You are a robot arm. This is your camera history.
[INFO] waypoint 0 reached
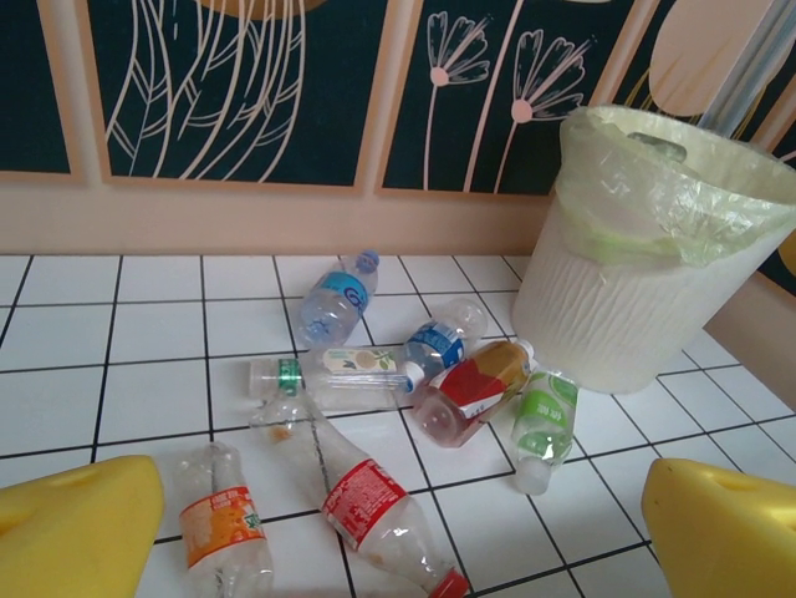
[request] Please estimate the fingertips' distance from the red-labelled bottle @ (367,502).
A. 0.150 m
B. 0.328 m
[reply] B. 0.328 m
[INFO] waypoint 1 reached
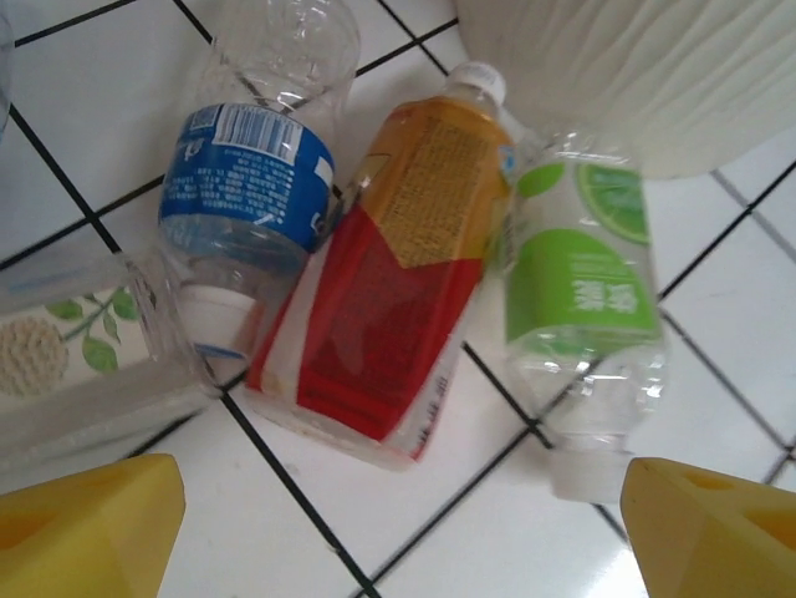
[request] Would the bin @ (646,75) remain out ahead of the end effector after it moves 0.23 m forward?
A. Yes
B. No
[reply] B. No
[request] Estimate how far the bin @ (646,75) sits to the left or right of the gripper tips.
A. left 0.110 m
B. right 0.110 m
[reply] B. right 0.110 m
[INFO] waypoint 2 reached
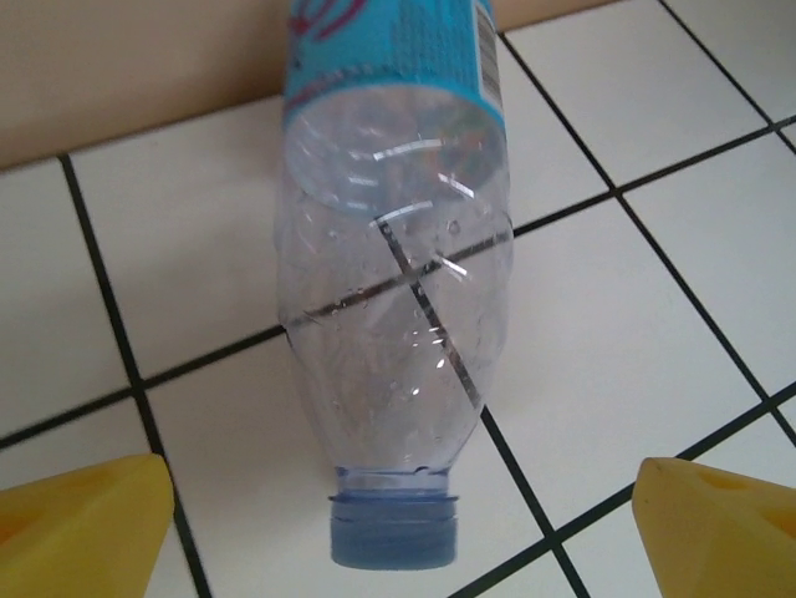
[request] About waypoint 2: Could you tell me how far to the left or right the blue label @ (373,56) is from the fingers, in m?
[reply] left 0.008 m
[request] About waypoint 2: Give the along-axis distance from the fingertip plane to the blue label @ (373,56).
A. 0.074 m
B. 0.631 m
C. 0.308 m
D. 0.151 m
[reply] A. 0.074 m
